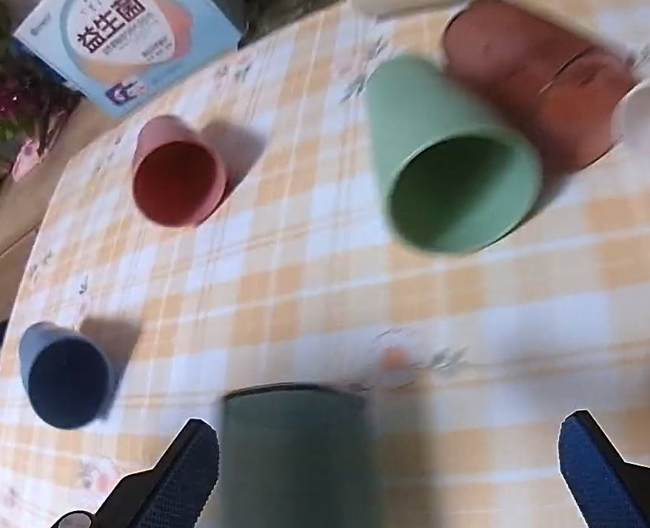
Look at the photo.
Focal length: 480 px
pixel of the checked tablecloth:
(547, 314)
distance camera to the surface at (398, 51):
13.2 inches.
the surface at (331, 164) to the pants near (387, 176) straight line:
No pants visible.
